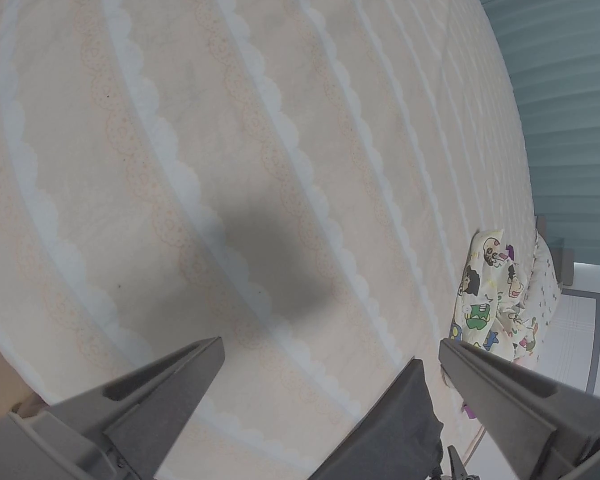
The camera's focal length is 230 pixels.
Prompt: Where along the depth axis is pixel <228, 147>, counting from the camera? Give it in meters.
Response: 0.134 meters.

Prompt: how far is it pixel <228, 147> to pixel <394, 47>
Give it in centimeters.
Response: 23.4 centimeters.

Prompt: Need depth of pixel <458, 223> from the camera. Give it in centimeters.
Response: 29.4 centimeters.

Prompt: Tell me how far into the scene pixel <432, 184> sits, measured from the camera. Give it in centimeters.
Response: 25.0 centimeters.

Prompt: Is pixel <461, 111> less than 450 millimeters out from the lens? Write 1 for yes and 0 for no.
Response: 1

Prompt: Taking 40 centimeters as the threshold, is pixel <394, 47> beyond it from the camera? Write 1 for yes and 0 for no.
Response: 0

